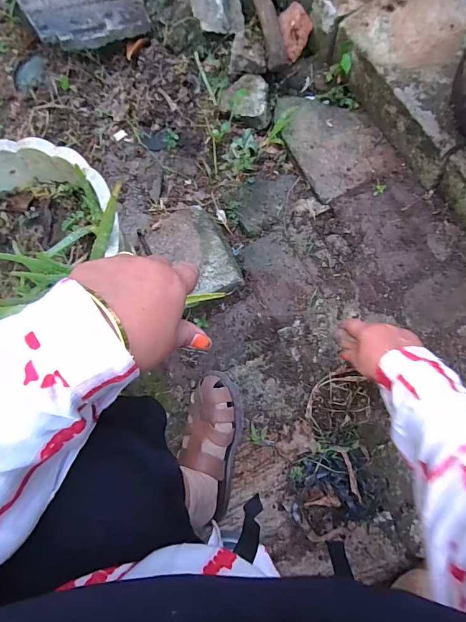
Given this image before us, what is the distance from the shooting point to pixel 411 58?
620 millimetres

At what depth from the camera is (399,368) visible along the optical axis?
16.27 inches

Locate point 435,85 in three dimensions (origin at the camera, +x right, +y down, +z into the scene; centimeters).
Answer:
(34.6, -38.4, 60.9)

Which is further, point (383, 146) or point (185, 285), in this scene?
point (383, 146)

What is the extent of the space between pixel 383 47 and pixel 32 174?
24.47 inches

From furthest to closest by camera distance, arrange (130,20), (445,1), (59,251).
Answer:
(130,20) → (445,1) → (59,251)

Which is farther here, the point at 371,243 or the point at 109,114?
the point at 109,114

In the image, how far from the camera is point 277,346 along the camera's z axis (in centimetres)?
64.8

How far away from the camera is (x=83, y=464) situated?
0.887 ft

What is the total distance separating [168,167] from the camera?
0.760 m

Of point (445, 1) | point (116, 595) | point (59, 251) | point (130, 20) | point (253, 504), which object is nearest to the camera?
point (116, 595)

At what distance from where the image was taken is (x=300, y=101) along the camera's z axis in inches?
29.17

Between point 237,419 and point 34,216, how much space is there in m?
0.429

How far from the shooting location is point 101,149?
771 millimetres

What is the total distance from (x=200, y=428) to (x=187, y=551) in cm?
26.7

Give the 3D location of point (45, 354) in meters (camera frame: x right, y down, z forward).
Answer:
(-0.095, 0.022, 0.185)

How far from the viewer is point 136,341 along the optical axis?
21.0cm

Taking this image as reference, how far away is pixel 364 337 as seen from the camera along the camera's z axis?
475 millimetres

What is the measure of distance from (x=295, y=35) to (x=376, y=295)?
1.742 ft

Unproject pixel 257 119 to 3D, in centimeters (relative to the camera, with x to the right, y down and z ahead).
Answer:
(5.0, -39.3, 74.5)

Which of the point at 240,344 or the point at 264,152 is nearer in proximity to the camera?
the point at 240,344

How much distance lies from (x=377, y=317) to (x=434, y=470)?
359 millimetres
